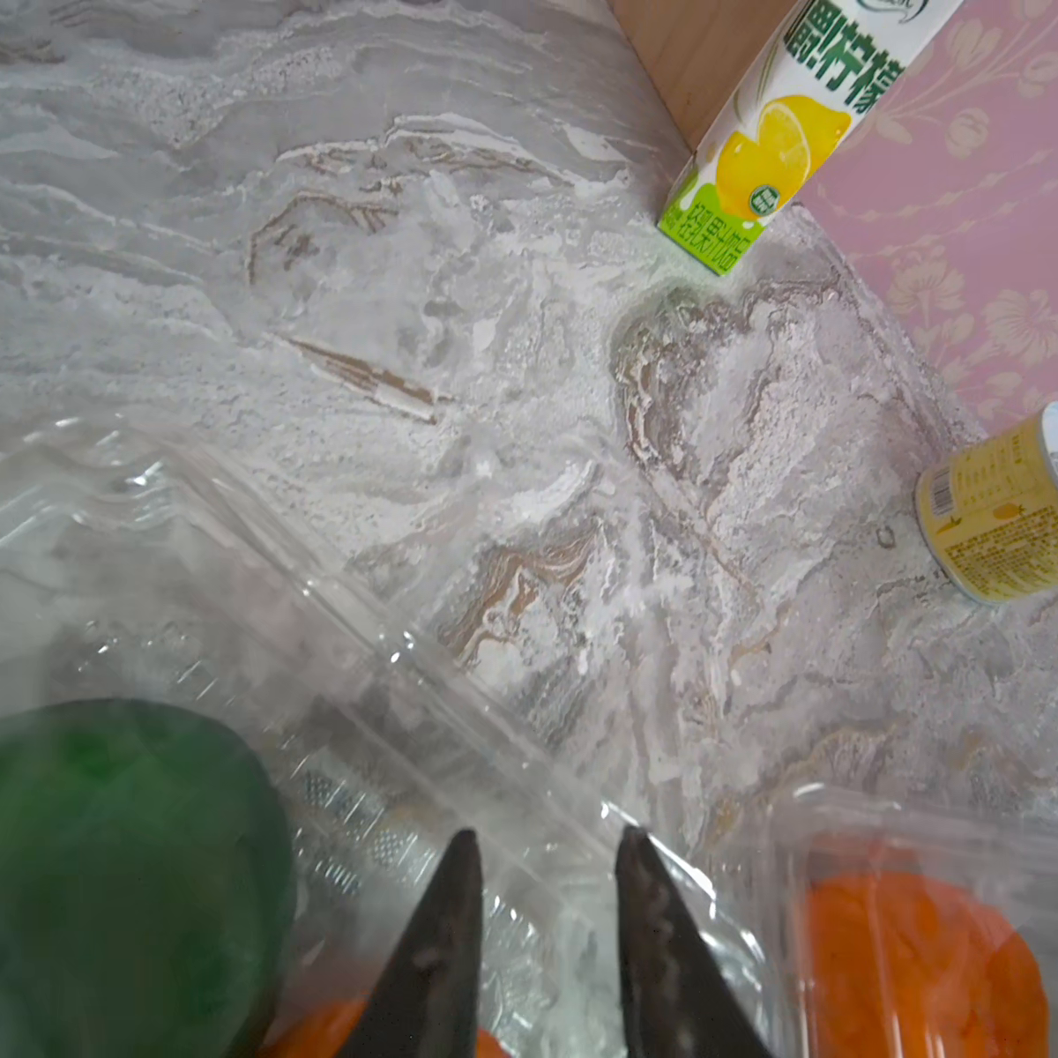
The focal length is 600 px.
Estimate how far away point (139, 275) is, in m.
0.179
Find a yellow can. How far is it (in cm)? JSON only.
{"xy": [1031, 509], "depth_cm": 26.2}
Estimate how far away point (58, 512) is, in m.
0.148
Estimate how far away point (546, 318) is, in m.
0.245
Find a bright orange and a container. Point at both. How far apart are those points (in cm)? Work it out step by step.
Bright orange: pixel (925, 972), depth ≈ 15.3 cm
Container: pixel (843, 46), depth ≈ 22.3 cm
Gap across the image ≈ 27.7 cm
Depth gap = 22.3 − 15.3 = 7.0 cm
Distance = √(gap across the image² + depth gap²) = √(27.7² + 7.0²) = 28.6 cm
